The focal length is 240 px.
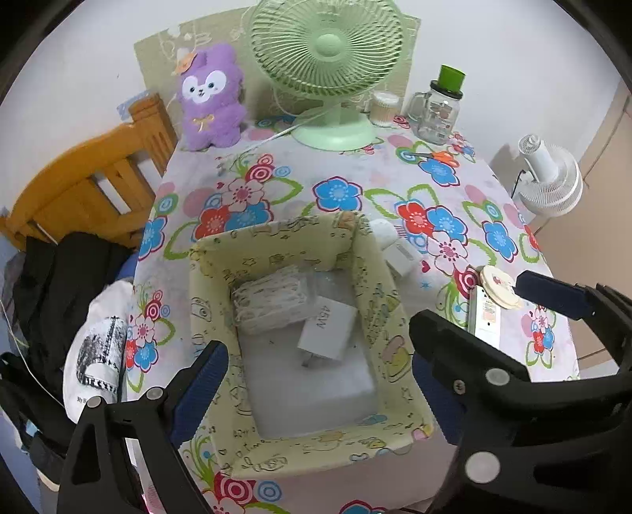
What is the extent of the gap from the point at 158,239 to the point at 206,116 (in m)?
0.245

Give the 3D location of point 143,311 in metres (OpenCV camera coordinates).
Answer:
(-0.235, 0.048, 0.262)

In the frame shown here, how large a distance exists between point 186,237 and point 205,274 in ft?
0.549

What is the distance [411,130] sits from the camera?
0.463 metres

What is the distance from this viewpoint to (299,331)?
25.6 cm

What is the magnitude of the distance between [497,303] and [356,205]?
24.6 centimetres

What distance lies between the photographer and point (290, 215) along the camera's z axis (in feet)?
1.093

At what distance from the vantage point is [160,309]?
0.871ft

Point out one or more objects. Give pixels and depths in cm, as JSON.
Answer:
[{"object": "pale yellow fabric storage box", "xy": [367, 276], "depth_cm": 21.4}]

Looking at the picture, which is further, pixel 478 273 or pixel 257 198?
pixel 257 198

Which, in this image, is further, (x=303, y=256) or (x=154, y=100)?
(x=154, y=100)

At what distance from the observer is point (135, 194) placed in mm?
512

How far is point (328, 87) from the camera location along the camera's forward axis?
0.269 metres

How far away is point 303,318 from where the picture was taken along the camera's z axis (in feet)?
0.755

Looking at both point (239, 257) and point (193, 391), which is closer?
point (193, 391)

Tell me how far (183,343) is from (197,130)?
15.24 inches

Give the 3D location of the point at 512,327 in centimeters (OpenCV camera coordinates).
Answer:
(27.8, 7.3, 26.2)

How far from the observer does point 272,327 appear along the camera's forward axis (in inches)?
9.19
